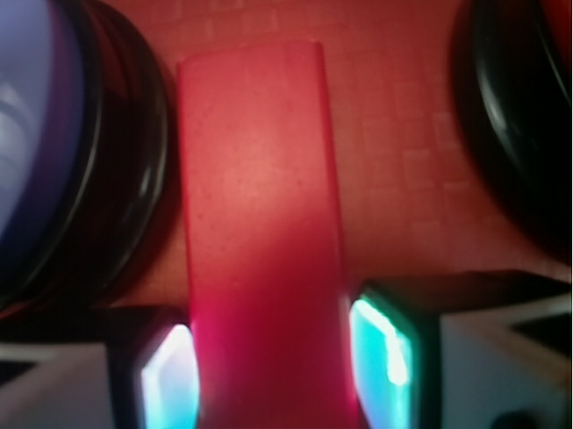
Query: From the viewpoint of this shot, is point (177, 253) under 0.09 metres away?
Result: yes
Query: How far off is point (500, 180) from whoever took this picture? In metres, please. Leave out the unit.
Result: 0.060
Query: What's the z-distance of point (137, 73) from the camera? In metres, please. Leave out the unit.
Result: 0.061
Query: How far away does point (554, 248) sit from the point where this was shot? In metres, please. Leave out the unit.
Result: 0.061
